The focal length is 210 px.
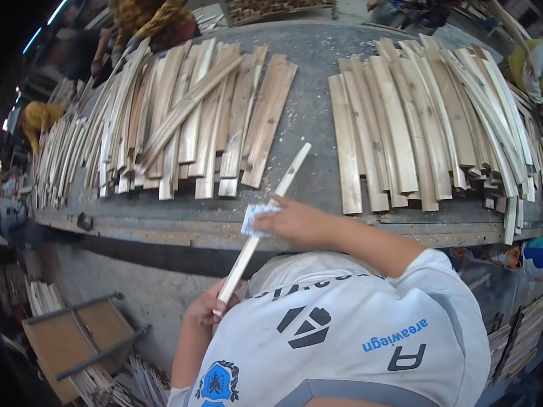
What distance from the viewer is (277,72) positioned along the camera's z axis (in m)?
0.594

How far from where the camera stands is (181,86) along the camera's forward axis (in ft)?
1.667

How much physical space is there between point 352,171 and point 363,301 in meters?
0.388

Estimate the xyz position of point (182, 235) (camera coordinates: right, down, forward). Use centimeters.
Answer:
(-27.6, 9.5, 59.9)

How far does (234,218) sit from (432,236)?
0.587 m

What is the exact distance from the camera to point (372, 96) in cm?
49.7

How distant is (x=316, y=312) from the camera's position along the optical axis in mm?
205

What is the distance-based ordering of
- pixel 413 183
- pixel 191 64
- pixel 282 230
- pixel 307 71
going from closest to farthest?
pixel 282 230 → pixel 413 183 → pixel 191 64 → pixel 307 71

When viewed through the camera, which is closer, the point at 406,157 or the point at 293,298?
the point at 293,298

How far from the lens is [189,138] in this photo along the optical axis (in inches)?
19.81

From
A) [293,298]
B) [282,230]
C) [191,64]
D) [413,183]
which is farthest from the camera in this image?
[191,64]

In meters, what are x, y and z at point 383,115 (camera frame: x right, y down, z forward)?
(0.298, -0.251, 0.477)

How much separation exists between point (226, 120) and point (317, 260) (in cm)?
44.2

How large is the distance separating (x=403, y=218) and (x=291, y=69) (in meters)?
0.591

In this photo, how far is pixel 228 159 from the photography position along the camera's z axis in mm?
549

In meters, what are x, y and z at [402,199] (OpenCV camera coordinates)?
(0.329, -0.014, 0.454)

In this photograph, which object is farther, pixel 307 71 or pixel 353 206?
pixel 307 71

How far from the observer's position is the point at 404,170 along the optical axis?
44.0cm

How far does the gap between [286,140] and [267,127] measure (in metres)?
0.068

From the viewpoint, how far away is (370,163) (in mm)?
502

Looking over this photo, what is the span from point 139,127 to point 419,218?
799 millimetres

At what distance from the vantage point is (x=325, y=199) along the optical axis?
54.6 centimetres
